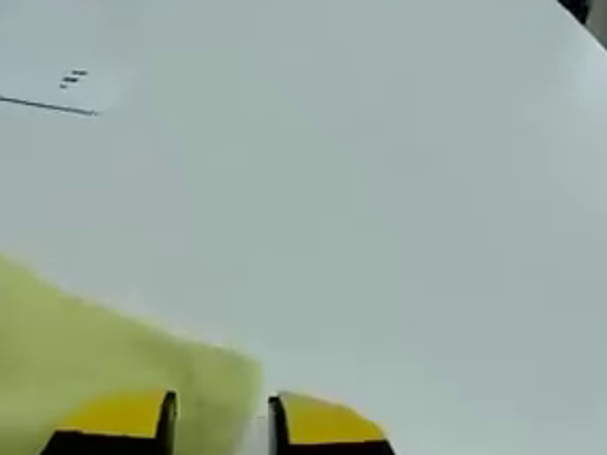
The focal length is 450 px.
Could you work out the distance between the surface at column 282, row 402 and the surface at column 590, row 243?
Around 18.6 centimetres, point to point.
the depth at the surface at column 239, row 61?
It's about 29.7 centimetres away.
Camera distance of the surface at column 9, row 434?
Maybe 10.4 centimetres.
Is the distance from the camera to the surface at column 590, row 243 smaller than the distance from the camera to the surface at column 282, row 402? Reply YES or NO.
NO
